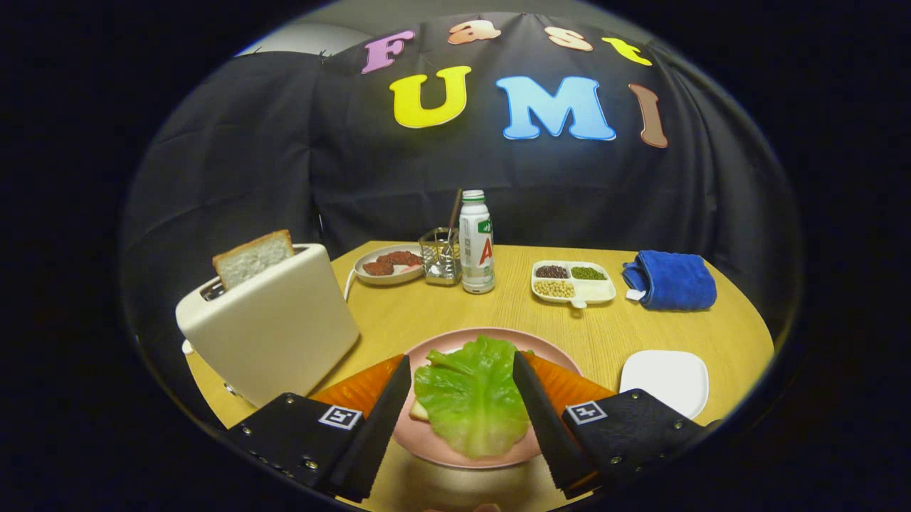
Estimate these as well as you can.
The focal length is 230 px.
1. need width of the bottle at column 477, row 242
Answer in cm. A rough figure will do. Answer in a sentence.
Edge to edge, the bottle at column 477, row 242 spans 6 cm.
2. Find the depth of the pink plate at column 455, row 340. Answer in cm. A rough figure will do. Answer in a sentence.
The pink plate at column 455, row 340 appears at a camera distance of 28 cm.
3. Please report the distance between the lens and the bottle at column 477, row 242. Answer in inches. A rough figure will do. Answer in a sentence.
In camera coordinates, the bottle at column 477, row 242 has a depth of 15 in.
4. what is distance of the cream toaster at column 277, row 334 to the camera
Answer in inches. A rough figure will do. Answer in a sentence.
Relative to the camera, the cream toaster at column 277, row 334 sits at a depth of 7 in.
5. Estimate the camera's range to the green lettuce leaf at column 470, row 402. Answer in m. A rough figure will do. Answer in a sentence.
In this image, the depth of the green lettuce leaf at column 470, row 402 is roughly 0.17 m.
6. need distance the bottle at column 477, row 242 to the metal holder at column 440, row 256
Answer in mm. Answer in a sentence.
Measured in 3D, the distance from the bottle at column 477, row 242 to the metal holder at column 440, row 256 is 103 mm.
